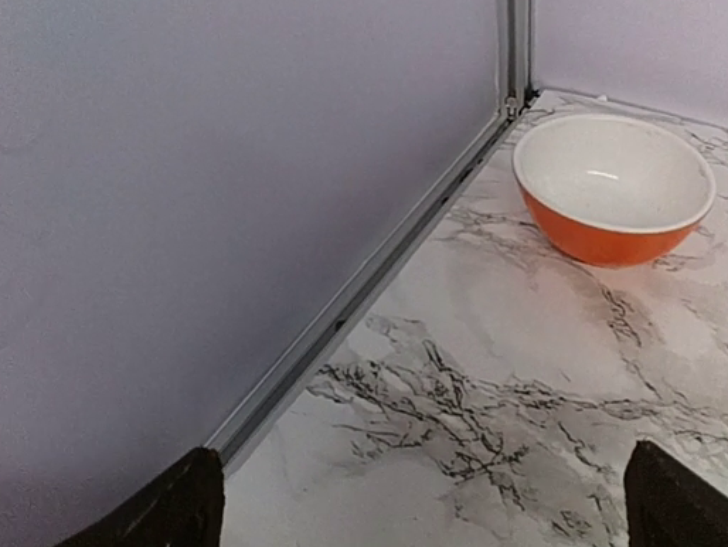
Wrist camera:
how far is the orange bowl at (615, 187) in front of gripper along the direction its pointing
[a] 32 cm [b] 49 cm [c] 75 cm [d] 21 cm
d
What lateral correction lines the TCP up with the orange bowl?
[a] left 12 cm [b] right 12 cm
b
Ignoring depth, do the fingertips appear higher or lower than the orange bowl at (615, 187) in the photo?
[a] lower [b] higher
a
